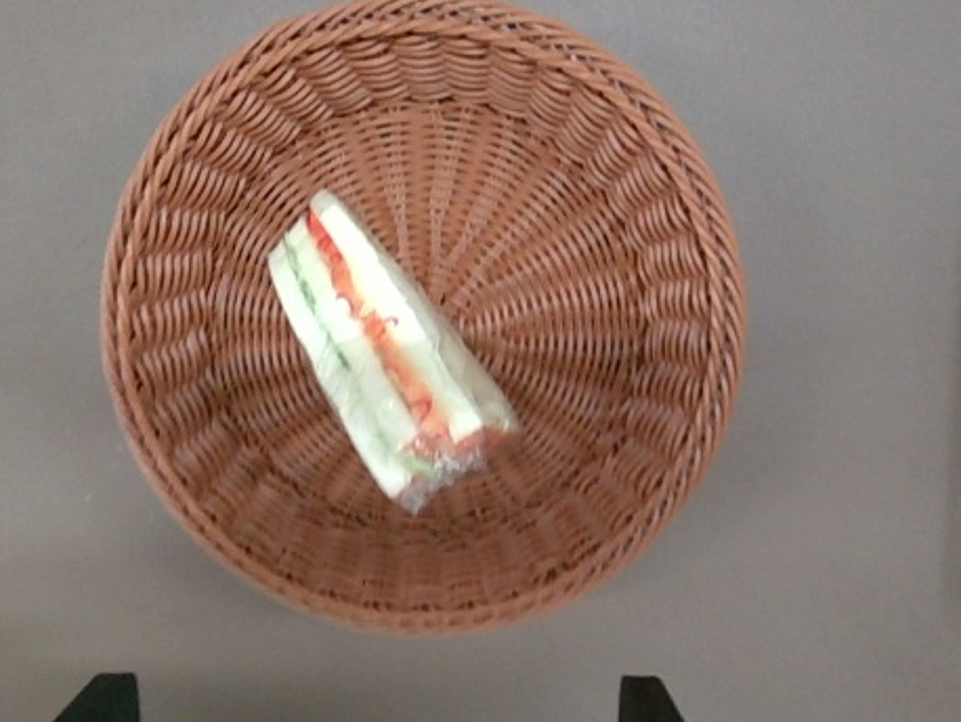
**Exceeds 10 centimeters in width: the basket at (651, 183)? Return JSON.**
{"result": true}

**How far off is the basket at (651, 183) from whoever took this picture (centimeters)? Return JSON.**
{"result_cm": 36.0}

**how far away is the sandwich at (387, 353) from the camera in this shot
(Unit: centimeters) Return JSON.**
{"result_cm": 32.4}

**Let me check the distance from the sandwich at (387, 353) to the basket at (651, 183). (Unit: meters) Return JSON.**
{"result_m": 0.143}

